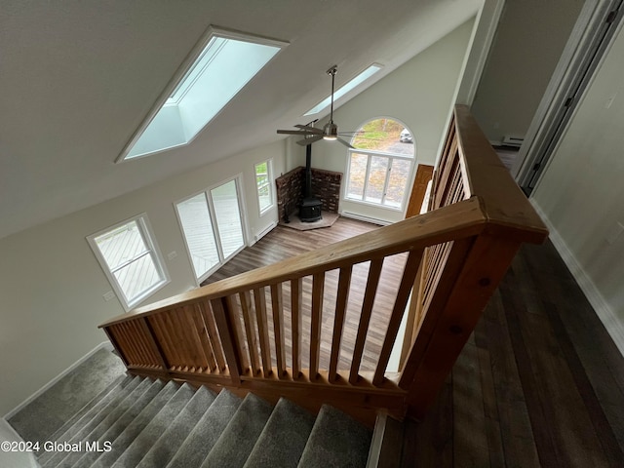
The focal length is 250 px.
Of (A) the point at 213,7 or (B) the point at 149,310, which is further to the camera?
(B) the point at 149,310

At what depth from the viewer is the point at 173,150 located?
271 cm

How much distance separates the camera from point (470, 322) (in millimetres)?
749

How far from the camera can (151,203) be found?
148 inches

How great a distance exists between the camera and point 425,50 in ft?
16.7

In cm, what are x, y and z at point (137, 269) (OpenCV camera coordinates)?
(-292, 60, 424)

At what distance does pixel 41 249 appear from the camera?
9.04 ft

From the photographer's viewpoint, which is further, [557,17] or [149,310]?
[557,17]

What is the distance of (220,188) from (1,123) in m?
4.11

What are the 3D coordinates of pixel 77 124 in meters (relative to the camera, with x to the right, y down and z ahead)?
(-1.38, -0.65, 1.49)

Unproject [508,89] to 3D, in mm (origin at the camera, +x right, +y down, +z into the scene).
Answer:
(2975, -2193, 3824)

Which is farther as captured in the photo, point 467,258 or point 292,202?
point 292,202

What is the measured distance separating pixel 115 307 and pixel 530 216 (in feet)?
15.3

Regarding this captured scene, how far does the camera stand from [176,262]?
439 centimetres

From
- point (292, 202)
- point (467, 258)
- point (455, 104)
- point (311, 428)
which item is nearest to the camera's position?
point (467, 258)

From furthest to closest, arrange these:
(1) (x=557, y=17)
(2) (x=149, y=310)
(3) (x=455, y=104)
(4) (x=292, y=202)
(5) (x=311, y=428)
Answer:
(4) (x=292, y=202) → (1) (x=557, y=17) → (3) (x=455, y=104) → (2) (x=149, y=310) → (5) (x=311, y=428)

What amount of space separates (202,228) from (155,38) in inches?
175

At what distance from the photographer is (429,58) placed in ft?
16.8

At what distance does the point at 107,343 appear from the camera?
3676 mm

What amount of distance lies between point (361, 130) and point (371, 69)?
1.81 m

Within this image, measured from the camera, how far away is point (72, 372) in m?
3.29

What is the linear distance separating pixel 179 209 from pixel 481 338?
4605 millimetres

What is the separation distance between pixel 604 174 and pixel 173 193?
4817 mm
